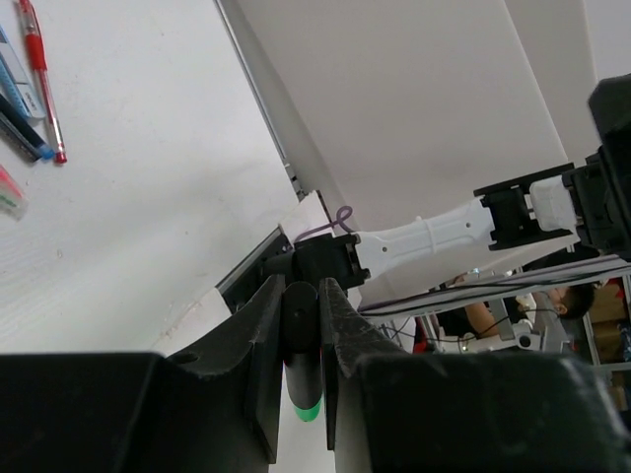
### Depth to the thin red pen at pixel (41,79), please.
Approx. 13.0 inches

### Tell me how far into the scene pixel (56,32) sits, measured from the camera.
Approx. 14.2 inches

### Check if pixel (192,325) is closer to camera than pixel (509,130).
Yes

### I want to know how far pixel (545,26) is from the camera.
Approx. 26.0 inches

### Pixel (56,32) and the thin red pen at pixel (41,79): distance?
Approx. 2.5 inches

### Which is nearest the camera out of pixel (229,320) and pixel (233,51)?
Pixel (229,320)

